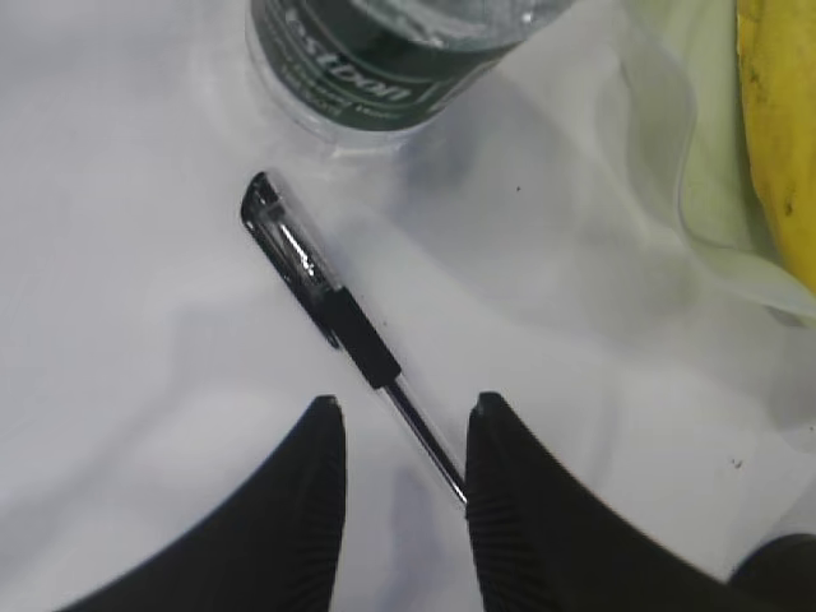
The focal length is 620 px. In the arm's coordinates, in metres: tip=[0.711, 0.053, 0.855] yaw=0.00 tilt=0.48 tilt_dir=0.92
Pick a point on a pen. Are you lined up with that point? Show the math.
Pen: pixel (334, 315)
Where the gripper would land: (331, 358)
Offset right in the picture ≈ 0.000 m
Offset up in the picture ≈ 0.013 m
Picture right, in the arm's axes = (cos(yaw), sin(yaw)) = (cos(0.00), sin(0.00)) = (1.000, 0.000)
Picture up, in the arm's axes = (-sin(yaw), cos(yaw)) = (0.000, 1.000)
Move = offset right × picture right + offset up × picture up = 0.000 × (1.000, 0.000) + 0.013 × (0.000, 1.000) = (0.000, 0.013) m
Target = tip + move = (0.711, 0.053) + (0.000, 0.013) = (0.711, 0.066) m
Length of the move = √(0.000² + 0.013²) = 0.013 m
Lined up (within 0.02 m)? 0.013 < 0.02, so yes
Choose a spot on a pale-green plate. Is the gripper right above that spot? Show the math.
Pale-green plate: pixel (694, 179)
Where the gripper would land: (331, 358)
Offset right in the picture ≈ 0.132 m
Offset up in the picture ≈ 0.057 m
Picture right, in the arm's axes = (cos(yaw), sin(yaw)) = (cos(0.00), sin(0.00)) = (1.000, 0.000)
Picture up, in the arm's axes = (-sin(yaw), cos(yaw)) = (0.000, 1.000)
Move = offset right × picture right + offset up × picture up = 0.132 × (1.000, 0.000) + 0.057 × (0.000, 1.000) = (0.132, 0.057) m
Target = tip + move = (0.711, 0.053) + (0.132, 0.057) = (0.843, 0.110) m
Length of the move = √(0.132² + 0.057²) = 0.144 m
Lined up (within 0.02 m)? 0.144 ≥ 0.02, so no
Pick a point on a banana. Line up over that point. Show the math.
Banana: pixel (782, 140)
Where the gripper would land: (331, 358)
Offset right in the picture ≈ 0.143 m
Offset up in the picture ≈ 0.067 m
Picture right, in the arm's axes = (cos(yaw), sin(yaw)) = (cos(0.00), sin(0.00)) = (1.000, 0.000)
Picture up, in the arm's axes = (-sin(yaw), cos(yaw)) = (0.000, 1.000)
Move = offset right × picture right + offset up × picture up = 0.143 × (1.000, 0.000) + 0.067 × (0.000, 1.000) = (0.143, 0.067) m
Target = tip + move = (0.711, 0.053) + (0.143, 0.067) = (0.854, 0.120) m
Length of the move = √(0.143² + 0.067²) = 0.158 m
Lined up before moving (within 0.02 m)? 0.158 ≥ 0.02, so no
